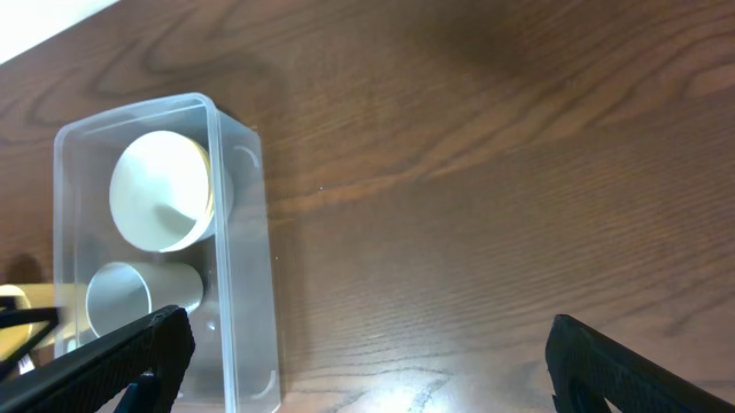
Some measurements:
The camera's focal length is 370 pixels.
1. What is the lateral distance, with direction, from the gripper tips to the container at x=231, y=380?
A. 107 mm left
B. 107 mm right
A.
2. what's the forward distance to the container at x=231, y=380 from the fingertips along the approach axis
A. 39 mm
B. 257 mm
C. 74 mm
D. 138 mm
D.
3. Tell me whether the container at x=231, y=380 is above or below the gripper axis in the wrist view, and how far.
A. 178 mm up
B. 178 mm down
B.
